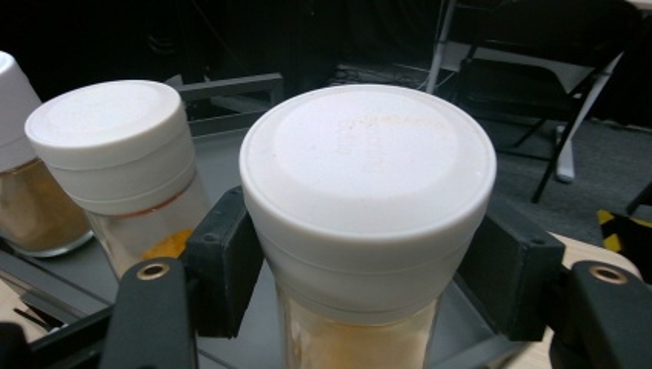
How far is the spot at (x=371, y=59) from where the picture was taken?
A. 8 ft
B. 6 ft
A
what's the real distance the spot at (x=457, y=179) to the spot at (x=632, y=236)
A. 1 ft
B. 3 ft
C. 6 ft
C
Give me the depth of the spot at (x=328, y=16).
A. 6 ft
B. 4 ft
A
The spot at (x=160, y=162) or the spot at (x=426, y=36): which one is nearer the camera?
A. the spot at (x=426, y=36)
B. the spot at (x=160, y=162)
B
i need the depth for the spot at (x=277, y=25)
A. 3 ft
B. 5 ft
B
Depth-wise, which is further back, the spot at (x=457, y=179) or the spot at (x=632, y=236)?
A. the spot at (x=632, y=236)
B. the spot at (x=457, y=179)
A
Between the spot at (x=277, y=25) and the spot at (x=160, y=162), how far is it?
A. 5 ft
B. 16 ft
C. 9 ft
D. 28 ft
A
